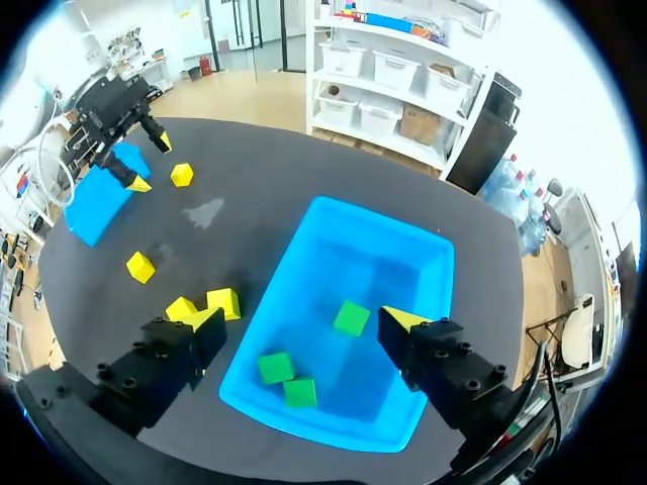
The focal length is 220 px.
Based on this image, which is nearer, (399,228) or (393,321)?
(393,321)

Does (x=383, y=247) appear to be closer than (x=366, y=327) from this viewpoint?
No

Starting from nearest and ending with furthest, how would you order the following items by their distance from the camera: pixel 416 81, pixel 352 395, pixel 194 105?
pixel 352 395 → pixel 416 81 → pixel 194 105

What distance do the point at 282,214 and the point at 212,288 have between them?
14.3 cm

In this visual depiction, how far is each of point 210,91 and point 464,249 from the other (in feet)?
11.162

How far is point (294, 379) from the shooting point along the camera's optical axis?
17.4 centimetres

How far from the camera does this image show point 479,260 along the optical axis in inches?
10.59

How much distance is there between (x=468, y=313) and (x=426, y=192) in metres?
0.220

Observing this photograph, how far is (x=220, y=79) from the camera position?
102.96 inches

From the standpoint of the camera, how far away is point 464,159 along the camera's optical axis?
1151 mm

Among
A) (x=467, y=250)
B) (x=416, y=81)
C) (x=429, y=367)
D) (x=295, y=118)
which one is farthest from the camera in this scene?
(x=295, y=118)

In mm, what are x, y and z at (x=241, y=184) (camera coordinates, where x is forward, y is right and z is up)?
(343, -118, 88)

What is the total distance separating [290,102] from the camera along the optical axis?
1.964 metres

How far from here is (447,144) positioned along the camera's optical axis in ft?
4.180

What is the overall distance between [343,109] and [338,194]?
1.252 m

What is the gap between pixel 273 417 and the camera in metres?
0.120

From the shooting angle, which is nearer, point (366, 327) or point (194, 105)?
point (366, 327)

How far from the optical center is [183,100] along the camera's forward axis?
7.415 feet

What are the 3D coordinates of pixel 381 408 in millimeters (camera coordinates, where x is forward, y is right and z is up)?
(167, 77, -189)

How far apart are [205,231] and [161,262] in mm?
88

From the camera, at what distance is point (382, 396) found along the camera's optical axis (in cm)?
17.6

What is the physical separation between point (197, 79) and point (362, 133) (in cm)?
369.9

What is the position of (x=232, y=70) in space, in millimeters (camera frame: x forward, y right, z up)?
(2785, -1416, 2985)
